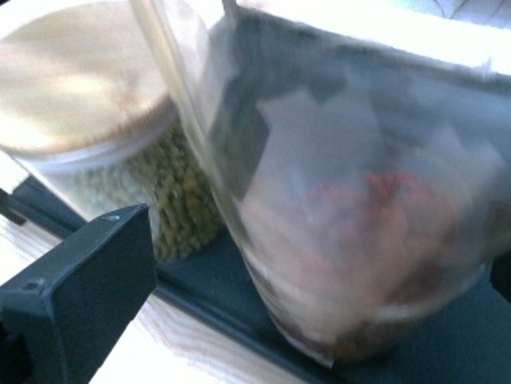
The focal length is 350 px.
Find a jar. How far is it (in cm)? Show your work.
Location: (66, 90)
Opposite edges: (31, 174), (175, 108)
Apparent size = sqrt((175 - 31)^2 + (174 - 108)^2) = 158 px
True size ≈ 4.5 cm
Depth = focal length * true size / apparent size = 350 * 4.5 / 158 = 10.0 cm
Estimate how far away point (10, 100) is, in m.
0.098
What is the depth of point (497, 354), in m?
0.134
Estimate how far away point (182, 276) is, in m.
0.153
